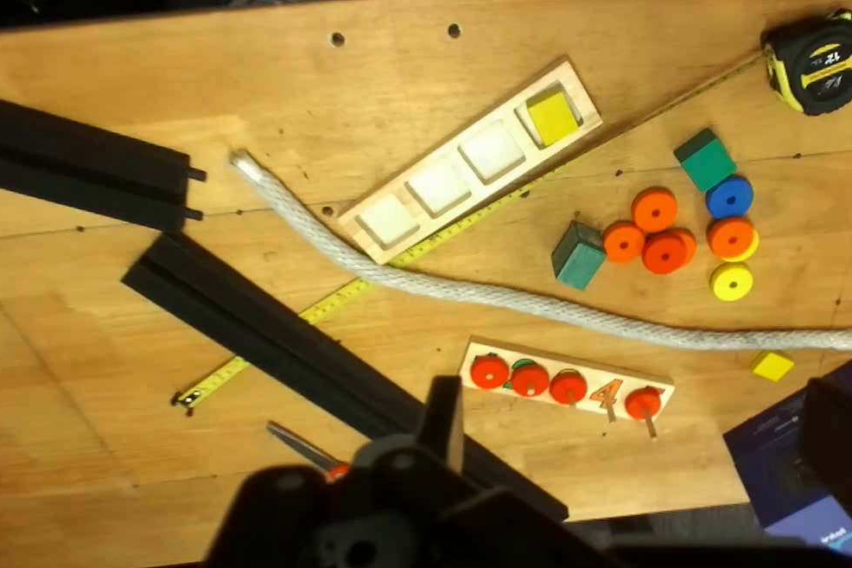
Does moving the tape measure rightward, as the camera sees it, eat into the gap between it and the square yellow block at [553, 117]?
Answer: No.
Is the pixel column number of the tape measure higher than that of the image's centre column?
Answer: Yes.
